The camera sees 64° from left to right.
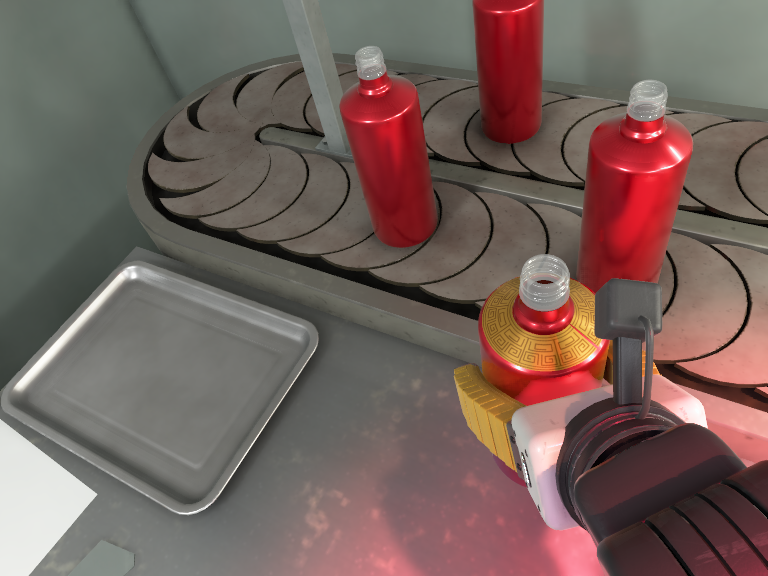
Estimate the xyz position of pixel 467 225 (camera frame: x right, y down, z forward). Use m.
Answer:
(0.103, -0.077, 0.754)

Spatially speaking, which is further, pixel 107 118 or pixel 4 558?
pixel 107 118

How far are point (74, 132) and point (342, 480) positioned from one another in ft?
4.301

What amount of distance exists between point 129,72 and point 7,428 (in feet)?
3.846

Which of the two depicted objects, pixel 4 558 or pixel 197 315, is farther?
pixel 197 315

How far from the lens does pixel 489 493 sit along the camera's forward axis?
600mm

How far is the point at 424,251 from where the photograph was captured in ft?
2.428

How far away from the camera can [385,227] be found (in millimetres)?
725

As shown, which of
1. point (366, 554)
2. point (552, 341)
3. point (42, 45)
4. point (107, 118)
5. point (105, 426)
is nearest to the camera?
point (552, 341)

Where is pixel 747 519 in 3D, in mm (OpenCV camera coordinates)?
(111, 70, 185)

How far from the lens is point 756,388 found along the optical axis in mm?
562

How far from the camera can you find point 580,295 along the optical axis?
387mm

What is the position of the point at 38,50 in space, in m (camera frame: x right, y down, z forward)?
(-0.799, -0.549, 1.408)

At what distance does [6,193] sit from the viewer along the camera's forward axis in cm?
143.4

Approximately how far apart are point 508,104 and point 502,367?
19.75 inches

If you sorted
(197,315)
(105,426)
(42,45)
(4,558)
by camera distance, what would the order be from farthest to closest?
(42,45) > (197,315) > (105,426) > (4,558)

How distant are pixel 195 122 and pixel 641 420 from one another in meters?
0.984

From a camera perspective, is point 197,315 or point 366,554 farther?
point 197,315

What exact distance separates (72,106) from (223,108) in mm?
725

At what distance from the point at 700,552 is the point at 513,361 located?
0.627 feet

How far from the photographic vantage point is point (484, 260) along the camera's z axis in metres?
0.715

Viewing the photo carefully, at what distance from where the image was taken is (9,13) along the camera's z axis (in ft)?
4.372

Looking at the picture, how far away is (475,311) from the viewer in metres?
0.714
